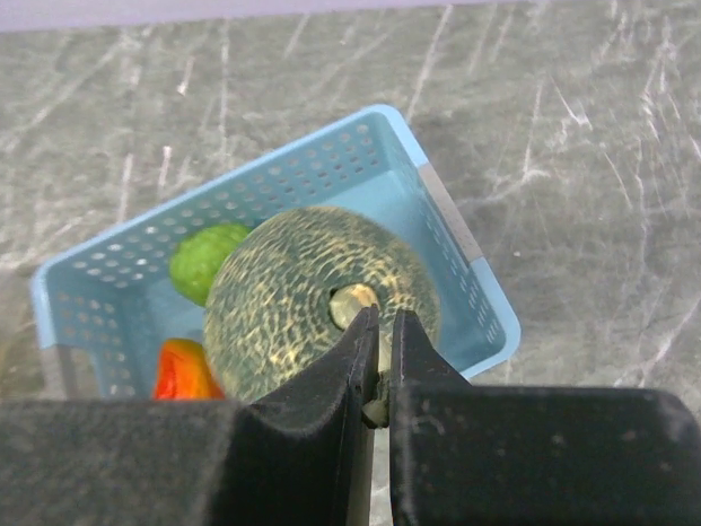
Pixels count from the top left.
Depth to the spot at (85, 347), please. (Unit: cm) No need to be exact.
Roughly 38 cm.
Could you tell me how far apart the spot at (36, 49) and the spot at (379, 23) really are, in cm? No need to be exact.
Around 39 cm, point to point.
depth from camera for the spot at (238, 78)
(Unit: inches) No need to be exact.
I'd say 20 in.
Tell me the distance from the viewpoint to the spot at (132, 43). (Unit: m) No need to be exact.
0.57 m.
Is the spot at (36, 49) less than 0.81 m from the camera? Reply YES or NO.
YES
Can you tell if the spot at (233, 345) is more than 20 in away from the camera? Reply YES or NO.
NO
